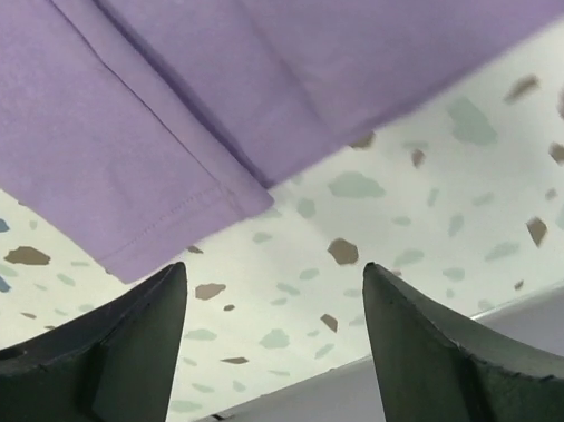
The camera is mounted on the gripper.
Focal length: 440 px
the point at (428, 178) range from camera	7.5 in
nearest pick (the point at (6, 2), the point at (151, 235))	the point at (6, 2)
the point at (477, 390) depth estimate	2.6 in
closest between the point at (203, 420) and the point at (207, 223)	the point at (207, 223)
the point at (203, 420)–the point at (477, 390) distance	14.8 in
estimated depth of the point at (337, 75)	6.4 in
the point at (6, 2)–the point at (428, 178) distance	6.9 in
